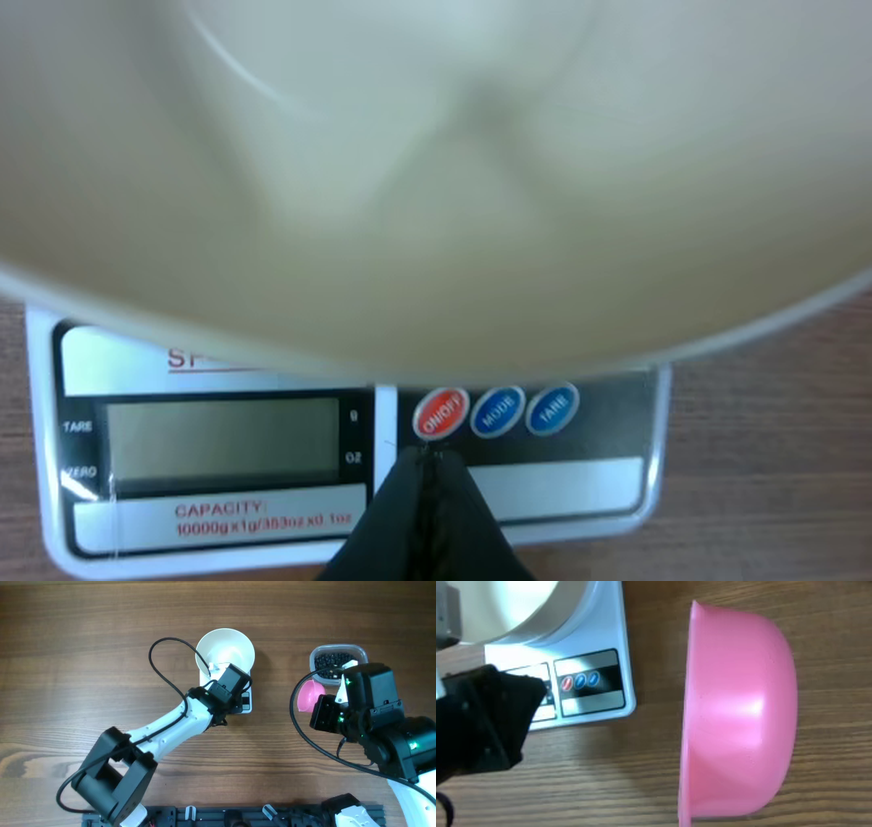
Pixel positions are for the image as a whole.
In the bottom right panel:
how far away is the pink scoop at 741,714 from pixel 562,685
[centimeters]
About 31 cm apart.

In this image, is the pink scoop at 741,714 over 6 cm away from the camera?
yes

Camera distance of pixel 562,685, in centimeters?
Estimated at 39 cm.

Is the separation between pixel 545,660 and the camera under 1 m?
yes

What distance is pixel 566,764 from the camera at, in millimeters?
The camera is 404 mm from pixel 566,764.

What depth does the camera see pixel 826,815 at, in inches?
12 in.

